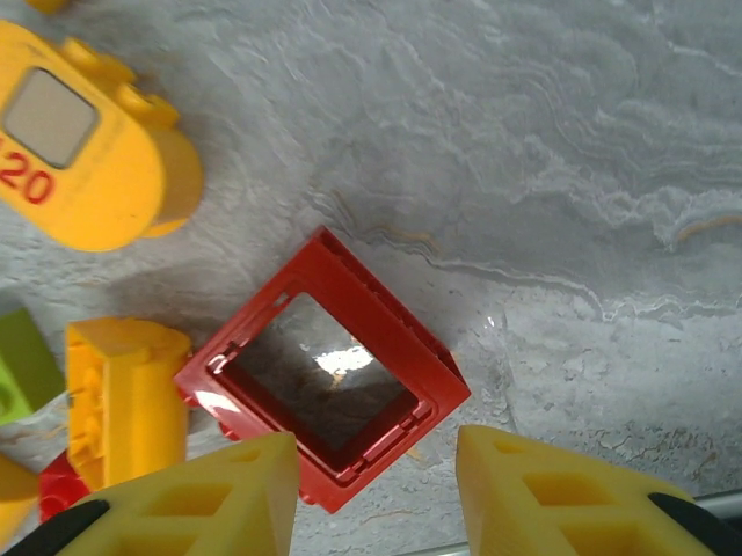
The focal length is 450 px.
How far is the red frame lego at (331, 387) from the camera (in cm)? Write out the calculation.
Real span ≈ 6.3 cm
Endpoints: (246, 304), (400, 455)
Span in the image = √((400 − 246)² + (455 − 304)²) = 216 px
Distance = focal length × real span / span in the image = 450 × 6.3 / 216 = 13.1 cm
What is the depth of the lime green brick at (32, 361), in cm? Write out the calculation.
Real span ≈ 3.0 cm
Endpoints: (32, 321), (32, 412)
Span in the image = 412 − 321 = 91 px
Distance = focal length × real span / span in the image = 450 × 3.0 / 91 = 14.8 cm
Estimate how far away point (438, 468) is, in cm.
17.0
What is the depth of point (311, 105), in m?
0.141
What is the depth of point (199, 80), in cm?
13.8
